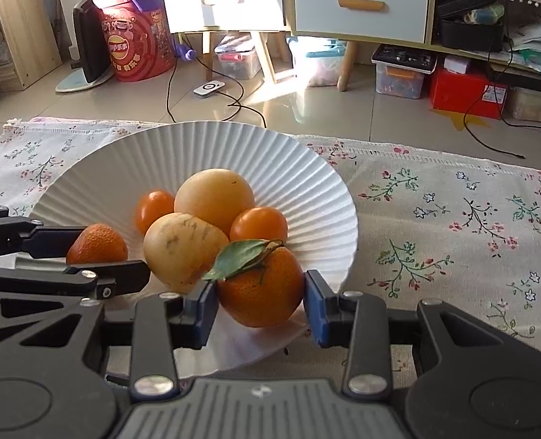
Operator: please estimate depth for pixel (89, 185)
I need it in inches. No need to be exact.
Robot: 10 inches
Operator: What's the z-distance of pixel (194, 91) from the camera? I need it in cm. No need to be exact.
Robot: 108 centimeters
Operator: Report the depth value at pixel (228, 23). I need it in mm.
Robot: 957 millimeters
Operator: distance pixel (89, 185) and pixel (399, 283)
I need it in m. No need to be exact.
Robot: 0.22 meters
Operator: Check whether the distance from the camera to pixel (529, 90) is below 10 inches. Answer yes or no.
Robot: no
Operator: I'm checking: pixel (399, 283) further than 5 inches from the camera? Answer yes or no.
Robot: yes
